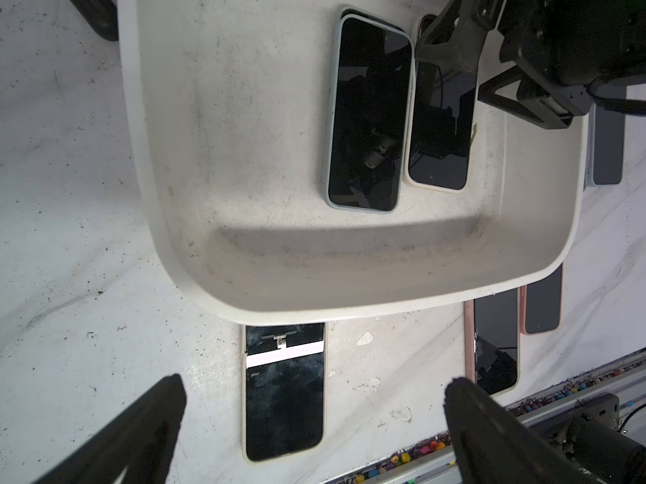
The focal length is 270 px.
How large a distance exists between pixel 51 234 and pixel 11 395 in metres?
0.106

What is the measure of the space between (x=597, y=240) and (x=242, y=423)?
1.740 feet

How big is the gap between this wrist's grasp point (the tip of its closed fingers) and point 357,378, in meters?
0.201

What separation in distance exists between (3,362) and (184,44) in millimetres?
244

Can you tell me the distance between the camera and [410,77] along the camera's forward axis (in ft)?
0.854

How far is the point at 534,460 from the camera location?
0.214ft

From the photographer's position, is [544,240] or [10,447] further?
[544,240]

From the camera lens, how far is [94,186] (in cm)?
19.1

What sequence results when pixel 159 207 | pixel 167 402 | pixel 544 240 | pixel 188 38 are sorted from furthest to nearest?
pixel 544 240, pixel 188 38, pixel 159 207, pixel 167 402

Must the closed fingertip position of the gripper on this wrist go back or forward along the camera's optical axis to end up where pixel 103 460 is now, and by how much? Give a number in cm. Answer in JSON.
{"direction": "back", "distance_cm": 3.7}

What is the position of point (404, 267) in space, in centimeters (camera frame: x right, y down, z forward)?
(7.8, 2.3, 26.3)

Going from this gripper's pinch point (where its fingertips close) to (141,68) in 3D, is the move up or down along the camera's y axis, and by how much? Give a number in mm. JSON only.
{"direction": "up", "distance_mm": 129}

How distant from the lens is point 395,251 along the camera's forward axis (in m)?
0.280

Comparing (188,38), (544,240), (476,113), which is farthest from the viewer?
(476,113)

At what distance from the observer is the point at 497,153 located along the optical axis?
323 millimetres

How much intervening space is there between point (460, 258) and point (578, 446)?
333mm

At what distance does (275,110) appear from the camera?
0.229 metres

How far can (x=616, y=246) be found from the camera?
1.408ft

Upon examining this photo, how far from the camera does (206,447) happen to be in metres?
0.229

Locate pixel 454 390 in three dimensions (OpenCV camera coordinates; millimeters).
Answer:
(46, 48, 96)

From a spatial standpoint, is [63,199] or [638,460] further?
[638,460]

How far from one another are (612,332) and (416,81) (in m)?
0.493

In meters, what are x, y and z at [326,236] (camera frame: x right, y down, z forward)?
(0.003, -0.004, 0.254)

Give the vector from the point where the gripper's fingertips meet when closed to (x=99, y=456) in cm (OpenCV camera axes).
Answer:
(-4.8, -0.5, -3.7)

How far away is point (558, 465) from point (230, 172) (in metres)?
0.227

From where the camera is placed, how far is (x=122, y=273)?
0.201 m

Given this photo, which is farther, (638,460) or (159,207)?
(638,460)
